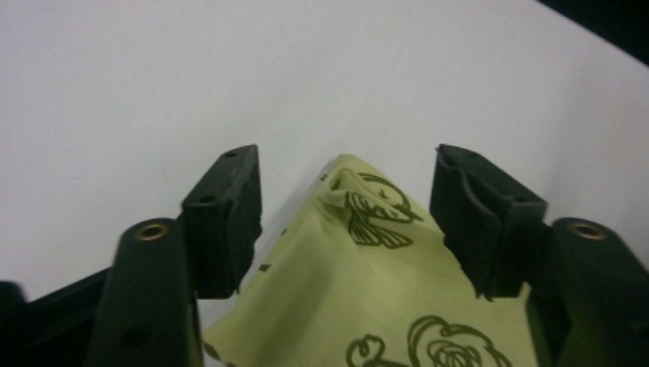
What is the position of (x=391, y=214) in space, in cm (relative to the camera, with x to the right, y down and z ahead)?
(3.5, 1.6, 17.3)

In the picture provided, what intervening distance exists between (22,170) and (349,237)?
16.8 centimetres

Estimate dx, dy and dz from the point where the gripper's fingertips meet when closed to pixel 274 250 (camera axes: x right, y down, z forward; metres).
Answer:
(-0.034, 0.030, 0.049)

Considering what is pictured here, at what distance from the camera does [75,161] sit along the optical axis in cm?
17.3

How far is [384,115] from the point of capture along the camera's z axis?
0.231 meters

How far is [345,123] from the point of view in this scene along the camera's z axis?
222mm

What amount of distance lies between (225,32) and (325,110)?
0.091 m

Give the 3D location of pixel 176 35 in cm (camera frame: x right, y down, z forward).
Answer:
(-10.0, -10.0, 22.3)

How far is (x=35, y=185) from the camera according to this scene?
16.4 centimetres

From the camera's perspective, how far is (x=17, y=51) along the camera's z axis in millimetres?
195

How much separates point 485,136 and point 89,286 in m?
0.247

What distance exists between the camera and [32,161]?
6.61 inches

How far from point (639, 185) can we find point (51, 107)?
0.398 meters

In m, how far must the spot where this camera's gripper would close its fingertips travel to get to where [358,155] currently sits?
0.104

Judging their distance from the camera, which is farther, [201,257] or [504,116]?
[504,116]

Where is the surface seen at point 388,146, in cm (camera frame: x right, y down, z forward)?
(4.2, -2.5, 22.1)

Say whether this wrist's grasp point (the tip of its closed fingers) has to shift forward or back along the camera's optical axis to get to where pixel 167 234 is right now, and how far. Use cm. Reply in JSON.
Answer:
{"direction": "back", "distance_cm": 3.9}

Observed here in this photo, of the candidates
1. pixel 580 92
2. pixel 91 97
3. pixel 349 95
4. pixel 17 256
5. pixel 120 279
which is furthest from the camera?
pixel 580 92

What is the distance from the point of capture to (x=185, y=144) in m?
0.190

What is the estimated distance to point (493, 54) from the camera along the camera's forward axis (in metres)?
0.285

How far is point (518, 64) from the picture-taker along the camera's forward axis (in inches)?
11.20

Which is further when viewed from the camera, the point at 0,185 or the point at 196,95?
the point at 196,95

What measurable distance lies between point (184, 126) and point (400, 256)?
142mm

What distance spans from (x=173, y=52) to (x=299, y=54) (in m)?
0.084

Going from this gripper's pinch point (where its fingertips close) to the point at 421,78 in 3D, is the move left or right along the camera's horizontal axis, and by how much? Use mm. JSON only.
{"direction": "right", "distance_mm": 64}

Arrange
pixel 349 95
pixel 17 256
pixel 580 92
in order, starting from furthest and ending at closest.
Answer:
pixel 580 92, pixel 349 95, pixel 17 256

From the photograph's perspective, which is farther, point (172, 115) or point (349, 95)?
point (349, 95)
